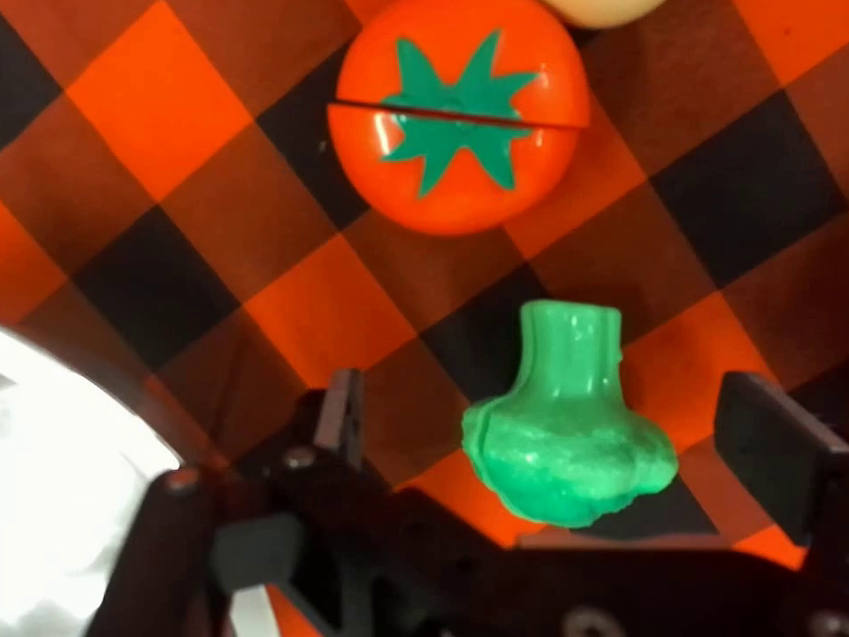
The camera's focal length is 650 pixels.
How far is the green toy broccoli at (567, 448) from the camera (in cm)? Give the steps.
Real size ≈ 5.3 cm
Opposite edges: (520, 328), (596, 519)
Apparent size = √((596 - 520)² + (519 - 328)²) = 206 px
Distance = focal length · real size / apparent size = 650 · 5.3 / 206 = 16.7 cm
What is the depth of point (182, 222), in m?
0.195
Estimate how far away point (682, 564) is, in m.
0.094
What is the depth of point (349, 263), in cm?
19.5
